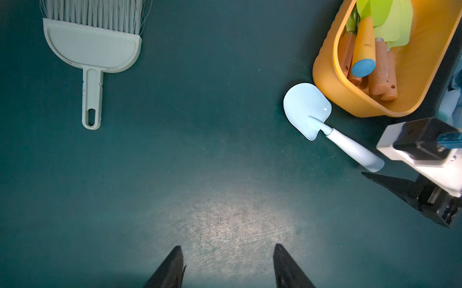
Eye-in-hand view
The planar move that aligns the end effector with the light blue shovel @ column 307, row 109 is 13.4 cm to the right and 2.5 cm up.
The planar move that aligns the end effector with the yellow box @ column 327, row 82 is 15.3 cm to the right and 6.6 cm up.
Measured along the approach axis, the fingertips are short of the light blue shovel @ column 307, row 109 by 21.1 cm.
